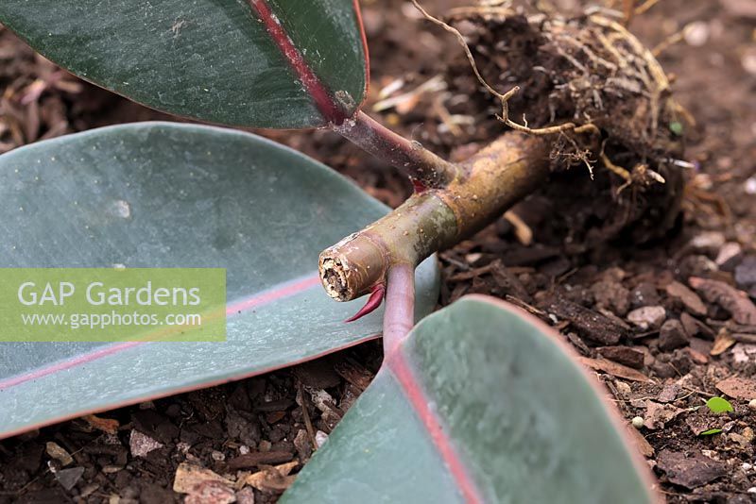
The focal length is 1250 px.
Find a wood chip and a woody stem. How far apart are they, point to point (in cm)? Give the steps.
Wood chip: at (588, 322), depth: about 37.0 cm
Woody stem: at (437, 216), depth: about 34.7 cm
Offset in the image plane: about 5.5 cm
Depth offset = 37.0 - 34.7 = 2.3 cm
Total distance = sqrt(offset in the image plane^2 + depth offset^2) = sqrt(5.5^2 + 2.3^2) = 6.0 cm
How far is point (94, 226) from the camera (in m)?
0.34
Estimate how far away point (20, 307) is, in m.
0.33
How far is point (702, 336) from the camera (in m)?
0.38
